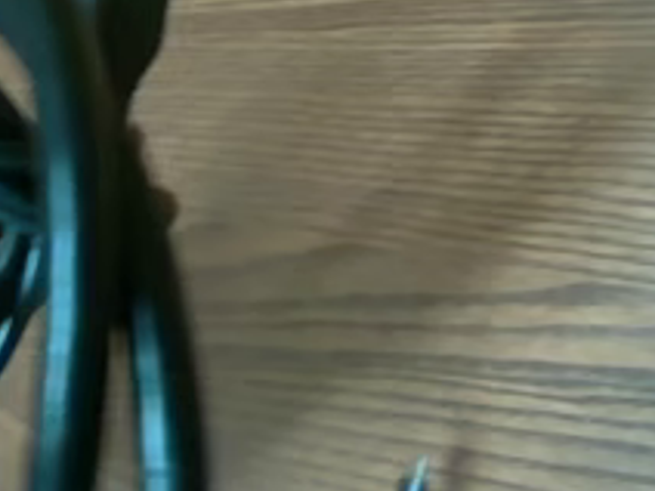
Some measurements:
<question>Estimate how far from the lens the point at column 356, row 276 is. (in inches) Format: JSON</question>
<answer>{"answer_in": 15.1}</answer>
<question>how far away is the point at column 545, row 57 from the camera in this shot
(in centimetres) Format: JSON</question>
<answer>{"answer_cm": 32.8}</answer>
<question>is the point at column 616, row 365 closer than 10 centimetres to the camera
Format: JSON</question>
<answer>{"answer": false}</answer>
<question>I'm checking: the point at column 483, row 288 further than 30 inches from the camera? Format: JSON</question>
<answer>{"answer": false}</answer>
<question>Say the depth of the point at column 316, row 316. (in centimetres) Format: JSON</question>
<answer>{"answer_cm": 39.6}</answer>
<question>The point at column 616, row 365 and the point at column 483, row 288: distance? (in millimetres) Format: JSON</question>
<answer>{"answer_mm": 52}</answer>
